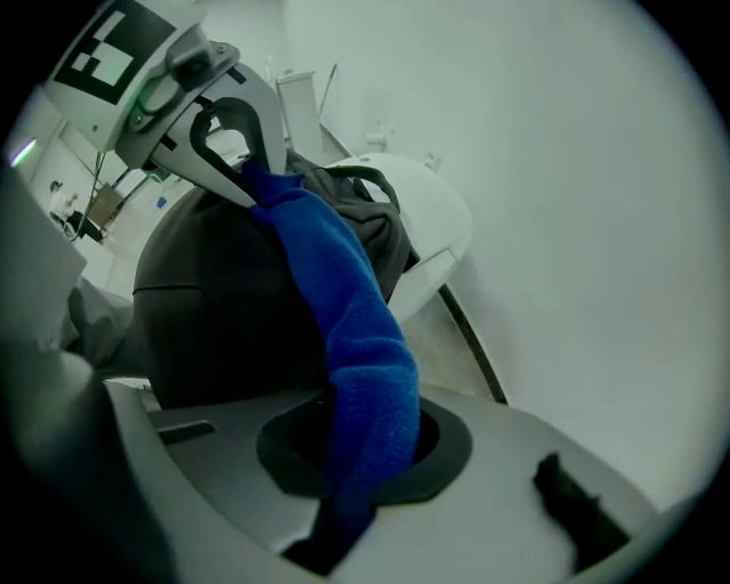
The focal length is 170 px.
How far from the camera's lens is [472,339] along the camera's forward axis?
0.677 m

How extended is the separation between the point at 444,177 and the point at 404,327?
617 millimetres

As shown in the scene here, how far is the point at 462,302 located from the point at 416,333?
240mm

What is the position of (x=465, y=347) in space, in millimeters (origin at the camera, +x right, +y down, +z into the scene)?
(460, 255, 718)

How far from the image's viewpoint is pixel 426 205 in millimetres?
307

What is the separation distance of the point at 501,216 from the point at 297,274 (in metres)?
0.528

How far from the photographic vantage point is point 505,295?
45.7 centimetres

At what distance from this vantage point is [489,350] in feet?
1.934

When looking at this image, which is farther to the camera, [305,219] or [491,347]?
[491,347]

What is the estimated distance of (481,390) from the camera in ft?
2.132

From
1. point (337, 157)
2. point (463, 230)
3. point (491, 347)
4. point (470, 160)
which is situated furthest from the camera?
point (337, 157)

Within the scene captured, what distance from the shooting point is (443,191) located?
1.086 feet

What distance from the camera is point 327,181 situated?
243 millimetres

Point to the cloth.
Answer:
[343,331]

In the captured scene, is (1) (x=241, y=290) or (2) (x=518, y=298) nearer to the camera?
(1) (x=241, y=290)

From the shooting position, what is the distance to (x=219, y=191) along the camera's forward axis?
9.4cm

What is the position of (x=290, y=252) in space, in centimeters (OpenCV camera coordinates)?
(-5.1, -2.6, 10.7)

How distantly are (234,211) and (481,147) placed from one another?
56.3 cm
